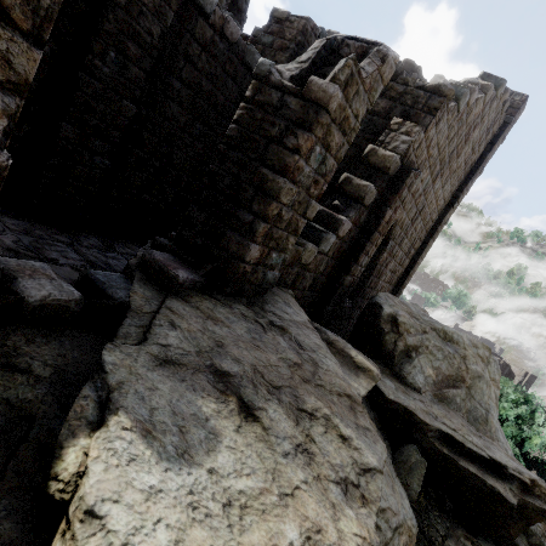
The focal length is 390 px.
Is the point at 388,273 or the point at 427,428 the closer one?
the point at 427,428

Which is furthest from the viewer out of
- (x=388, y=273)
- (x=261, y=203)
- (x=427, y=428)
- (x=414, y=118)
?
(x=388, y=273)

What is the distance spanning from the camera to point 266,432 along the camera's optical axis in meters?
3.38

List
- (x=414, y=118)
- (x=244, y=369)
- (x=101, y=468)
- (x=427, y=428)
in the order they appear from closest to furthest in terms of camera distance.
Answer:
(x=101, y=468), (x=244, y=369), (x=427, y=428), (x=414, y=118)

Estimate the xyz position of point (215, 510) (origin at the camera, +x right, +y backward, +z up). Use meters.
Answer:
(-0.36, -2.33, -1.50)

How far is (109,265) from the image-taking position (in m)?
7.84

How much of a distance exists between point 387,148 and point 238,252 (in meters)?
6.08

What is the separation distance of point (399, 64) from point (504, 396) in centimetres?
2915

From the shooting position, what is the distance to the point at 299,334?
228 inches

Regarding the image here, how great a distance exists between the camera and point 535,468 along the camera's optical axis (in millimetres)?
36604

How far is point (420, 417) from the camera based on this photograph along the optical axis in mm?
8526

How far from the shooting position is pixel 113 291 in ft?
15.4

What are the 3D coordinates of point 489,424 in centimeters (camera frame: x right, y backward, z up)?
(684, -1207, -480)

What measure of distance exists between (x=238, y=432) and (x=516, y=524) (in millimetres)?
9964

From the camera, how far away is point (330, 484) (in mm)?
3271

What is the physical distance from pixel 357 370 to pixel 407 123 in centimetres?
647

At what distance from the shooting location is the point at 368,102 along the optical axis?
20.3ft

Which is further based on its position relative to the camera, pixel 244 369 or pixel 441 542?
pixel 441 542

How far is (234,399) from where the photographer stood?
3530 millimetres

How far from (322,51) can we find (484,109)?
10510 millimetres

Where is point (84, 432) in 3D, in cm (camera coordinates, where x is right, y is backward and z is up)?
(-121, -239, -103)

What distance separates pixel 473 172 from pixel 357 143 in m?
9.76

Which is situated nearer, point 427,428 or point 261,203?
point 261,203
